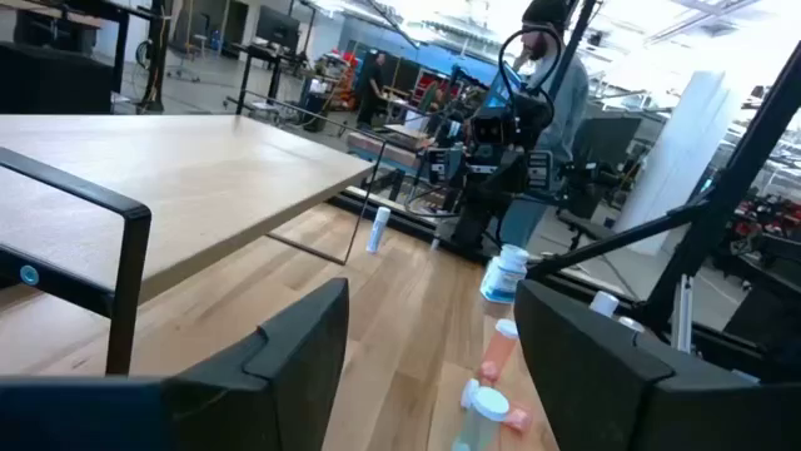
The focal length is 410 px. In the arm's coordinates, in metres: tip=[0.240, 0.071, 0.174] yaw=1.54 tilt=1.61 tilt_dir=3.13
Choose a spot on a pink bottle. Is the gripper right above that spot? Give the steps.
Pink bottle: at (505, 337)
Going straight down, the gripper lands: below the picture
Gap right in the picture ~ 0.141 m
Gap up in the picture ~ 0.258 m
Picture right, in the arm's axes = (cos(yaw), sin(yaw)) = (cos(1.54), sin(1.54)) = (0.031, 1.000)
Picture up, in the arm's axes = (-sin(yaw), cos(yaw)) = (-1.000, 0.031)
Move = gap right * picture right + gap up * picture up = 0.141 * (0.031, 1.000) + 0.258 * (-1.000, 0.031) = (-0.254, 0.149) m
New position = tip + move = (0.240, 0.071) + (-0.254, 0.149) = (-0.014, 0.220) m
Length of the move = sqrt((-0.254)**2 + 0.149**2) = 0.294 m
Lined up (within 0.02 m)? 0.294 >= 0.02, so no
